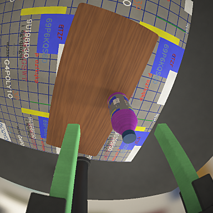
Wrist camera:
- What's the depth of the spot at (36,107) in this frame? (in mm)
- 368 mm
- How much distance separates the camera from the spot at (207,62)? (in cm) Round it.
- 117 cm
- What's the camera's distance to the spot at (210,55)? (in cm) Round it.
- 111 cm
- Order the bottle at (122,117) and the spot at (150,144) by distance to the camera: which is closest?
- the bottle at (122,117)
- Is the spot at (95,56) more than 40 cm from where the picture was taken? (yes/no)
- no
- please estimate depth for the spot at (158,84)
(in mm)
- 364 mm
